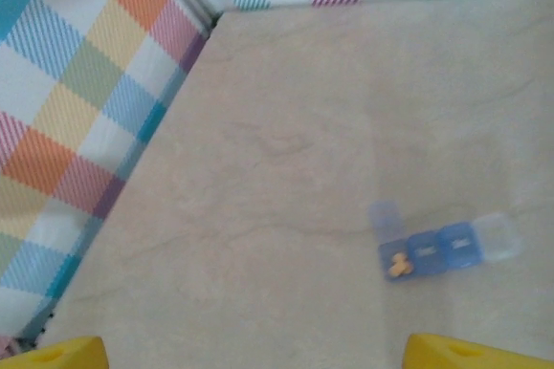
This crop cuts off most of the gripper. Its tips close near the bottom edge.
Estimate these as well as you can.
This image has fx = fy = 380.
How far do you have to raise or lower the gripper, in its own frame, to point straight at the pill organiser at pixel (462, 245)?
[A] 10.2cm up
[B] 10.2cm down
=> B
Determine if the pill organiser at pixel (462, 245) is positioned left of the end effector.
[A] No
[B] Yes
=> A
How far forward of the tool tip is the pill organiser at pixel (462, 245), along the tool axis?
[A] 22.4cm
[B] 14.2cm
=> A
